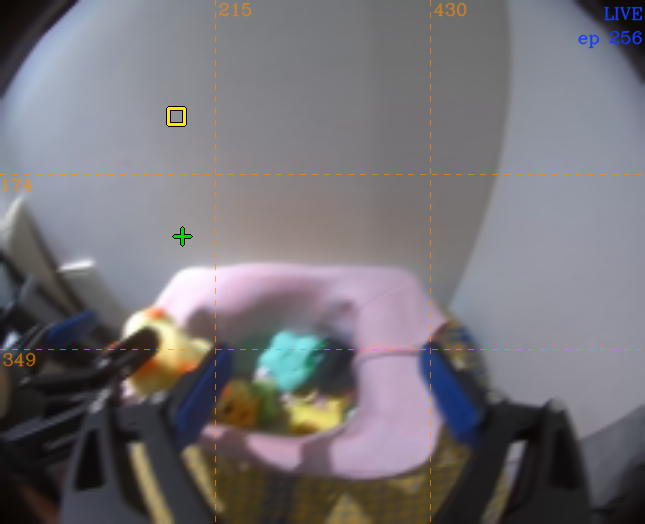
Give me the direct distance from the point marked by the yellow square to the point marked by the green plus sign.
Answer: about 20.5 centimetres
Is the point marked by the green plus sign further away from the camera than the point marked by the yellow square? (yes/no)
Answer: yes
